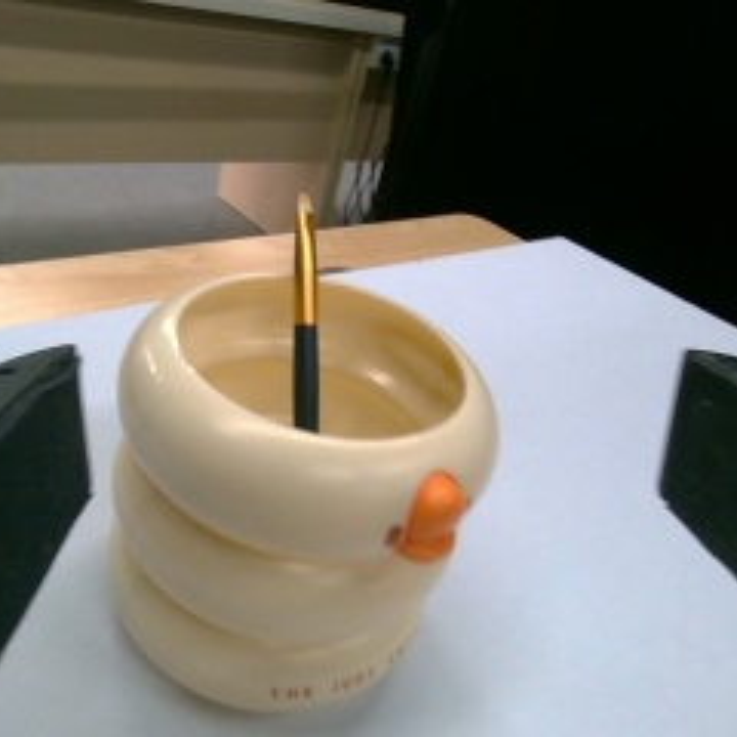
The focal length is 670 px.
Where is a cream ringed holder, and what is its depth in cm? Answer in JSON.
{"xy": [302, 492], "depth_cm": 14.3}
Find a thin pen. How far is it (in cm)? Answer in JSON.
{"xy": [305, 314], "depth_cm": 19.5}
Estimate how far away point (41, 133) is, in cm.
139.5
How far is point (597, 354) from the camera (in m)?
0.43
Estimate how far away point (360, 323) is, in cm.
21.3
